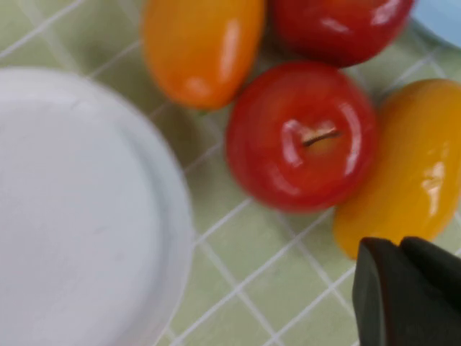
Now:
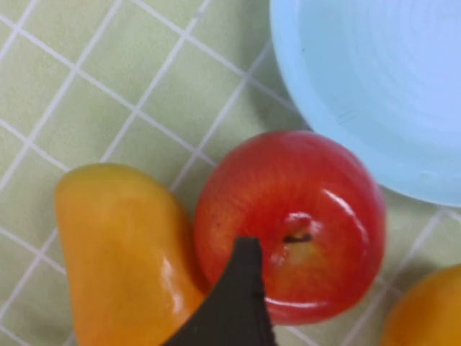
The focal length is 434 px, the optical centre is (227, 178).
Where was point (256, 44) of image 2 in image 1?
out of view
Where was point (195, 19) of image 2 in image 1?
out of view
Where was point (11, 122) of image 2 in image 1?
out of view
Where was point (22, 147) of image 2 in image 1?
out of view
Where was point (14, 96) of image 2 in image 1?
out of view
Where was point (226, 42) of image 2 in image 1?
out of view
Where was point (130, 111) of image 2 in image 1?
out of view
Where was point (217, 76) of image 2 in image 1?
out of view
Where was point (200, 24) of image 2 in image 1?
out of view
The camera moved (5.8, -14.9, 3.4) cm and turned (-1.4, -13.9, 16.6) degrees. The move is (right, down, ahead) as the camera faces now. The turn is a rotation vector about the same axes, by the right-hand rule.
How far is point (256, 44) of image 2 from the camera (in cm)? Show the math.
Match in image 1: out of view, so can't triangulate
Estimated depth ≈ 22.6 cm
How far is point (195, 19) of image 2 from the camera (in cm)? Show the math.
Match in image 1: out of view, so can't triangulate
Estimated depth ≈ 22.9 cm
